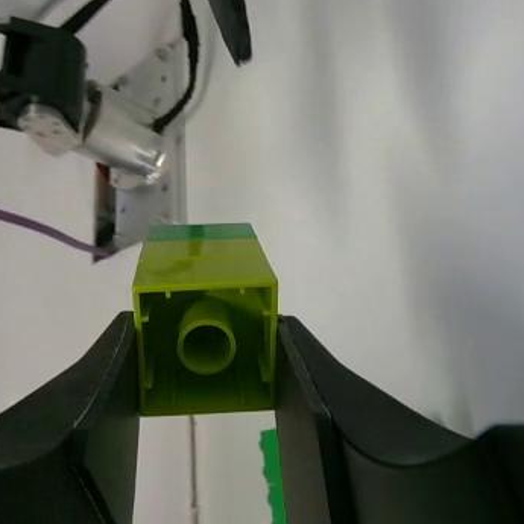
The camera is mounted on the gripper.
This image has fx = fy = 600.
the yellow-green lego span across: 31 millimeters
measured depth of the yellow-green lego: 128 millimeters
